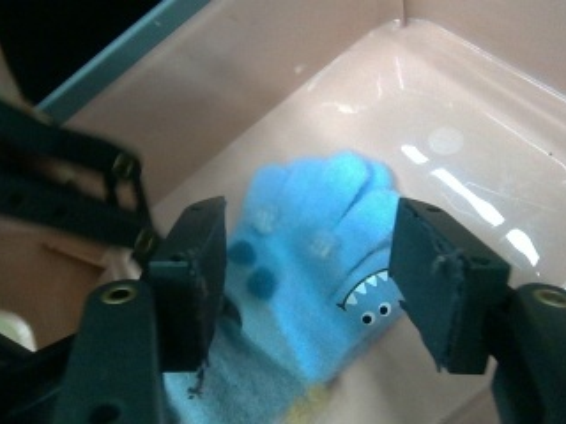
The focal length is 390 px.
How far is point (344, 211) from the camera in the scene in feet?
0.55

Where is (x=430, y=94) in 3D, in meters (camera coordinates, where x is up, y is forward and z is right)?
(0.062, 0.202, 0.077)

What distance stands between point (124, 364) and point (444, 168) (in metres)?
0.17

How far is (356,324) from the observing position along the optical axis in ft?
0.46

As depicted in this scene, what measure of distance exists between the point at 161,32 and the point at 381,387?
17.6 centimetres

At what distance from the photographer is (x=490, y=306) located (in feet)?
0.24

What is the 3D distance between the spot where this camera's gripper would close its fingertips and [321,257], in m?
0.05

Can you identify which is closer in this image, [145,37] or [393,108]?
[145,37]

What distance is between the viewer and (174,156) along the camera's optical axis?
212 mm

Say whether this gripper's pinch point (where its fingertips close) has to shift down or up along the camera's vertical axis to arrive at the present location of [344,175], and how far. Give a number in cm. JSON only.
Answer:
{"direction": "up", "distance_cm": 2.3}

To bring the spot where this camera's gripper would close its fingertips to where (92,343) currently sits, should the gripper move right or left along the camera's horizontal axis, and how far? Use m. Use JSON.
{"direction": "left", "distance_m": 0.033}

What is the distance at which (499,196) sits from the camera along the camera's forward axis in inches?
6.78

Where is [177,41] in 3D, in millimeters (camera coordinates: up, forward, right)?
(78, 173, -48)

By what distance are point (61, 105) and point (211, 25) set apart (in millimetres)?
76

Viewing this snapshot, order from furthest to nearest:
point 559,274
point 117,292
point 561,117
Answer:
point 561,117 → point 559,274 → point 117,292

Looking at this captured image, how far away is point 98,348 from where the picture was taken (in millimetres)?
54

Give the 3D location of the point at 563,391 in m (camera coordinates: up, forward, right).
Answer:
(-0.024, 0.053, 0.038)

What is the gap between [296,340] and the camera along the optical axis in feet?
0.47

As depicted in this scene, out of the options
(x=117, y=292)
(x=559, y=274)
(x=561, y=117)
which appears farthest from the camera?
(x=561, y=117)

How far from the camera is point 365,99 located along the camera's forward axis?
21.3 cm

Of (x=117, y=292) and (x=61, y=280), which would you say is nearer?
(x=117, y=292)

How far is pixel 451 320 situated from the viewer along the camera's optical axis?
2.93 inches

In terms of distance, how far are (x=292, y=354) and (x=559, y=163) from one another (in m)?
0.14

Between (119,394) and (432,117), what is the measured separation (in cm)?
19.2

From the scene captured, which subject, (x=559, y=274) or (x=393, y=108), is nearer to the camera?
(x=559, y=274)

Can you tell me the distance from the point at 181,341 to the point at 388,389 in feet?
0.36

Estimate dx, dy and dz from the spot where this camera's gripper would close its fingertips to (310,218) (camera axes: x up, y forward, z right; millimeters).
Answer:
(4, 57, 6)
